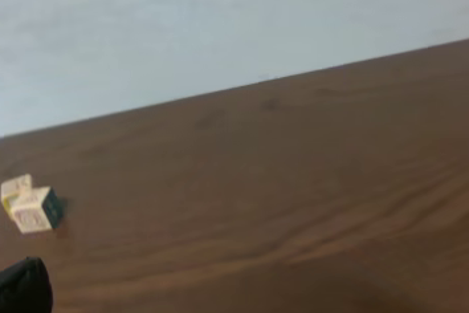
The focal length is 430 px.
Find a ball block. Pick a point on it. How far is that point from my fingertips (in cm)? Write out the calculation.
Where the fingertips would meet: at (253, 294), depth ≈ 9.5 cm
Ball block: at (36, 208), depth ≈ 39.3 cm
Ahead = object depth - fingertip depth = 39.3 - 9.5 = 29.8 cm
Right of the fingertips ≈ -20.0 cm
Down from the fingertips ≈ 3.2 cm
Total distance = sqrt(ahead^2 + right^2 + down^2) = sqrt(29.8^2 + (-20.0)^2 + 3.2^2) = 36.0 cm
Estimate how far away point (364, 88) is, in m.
0.566
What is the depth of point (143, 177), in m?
0.461
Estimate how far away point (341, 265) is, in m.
0.316
